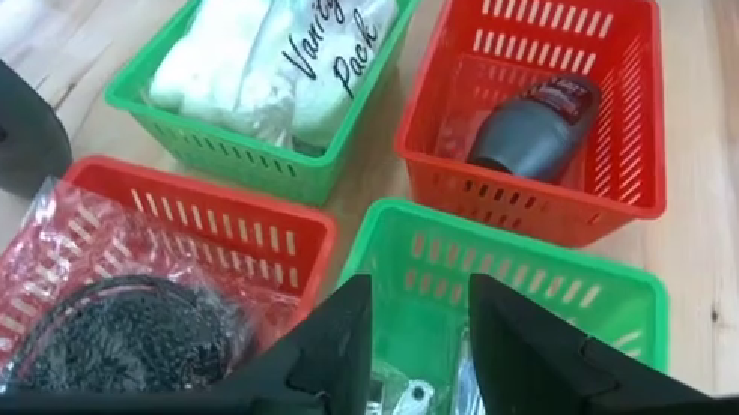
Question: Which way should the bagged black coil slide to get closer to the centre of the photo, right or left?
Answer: right

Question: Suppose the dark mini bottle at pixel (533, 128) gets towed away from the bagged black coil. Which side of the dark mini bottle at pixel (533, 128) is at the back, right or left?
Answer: left

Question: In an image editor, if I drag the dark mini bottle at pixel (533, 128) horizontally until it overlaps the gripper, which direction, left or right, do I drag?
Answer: left

